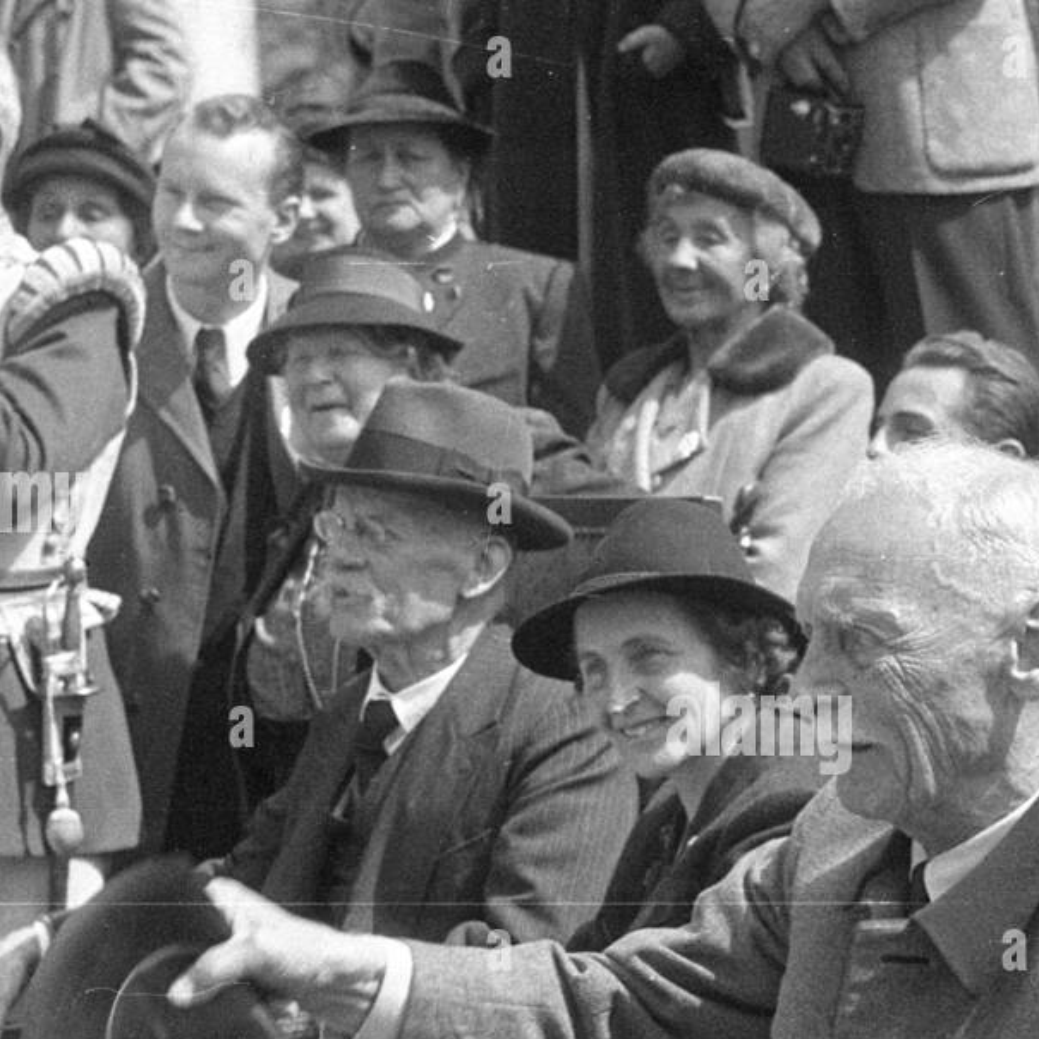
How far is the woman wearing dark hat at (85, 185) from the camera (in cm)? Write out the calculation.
Edges: (2, 194), (154, 194)
True span ≈ 19.9 cm
Span in the image = 154 - 2 = 152 px
Focal length ≈ 3250 px
Depth = focal length * true span / span in the image = 3250 * 19.9 / 152 = 425.5 cm
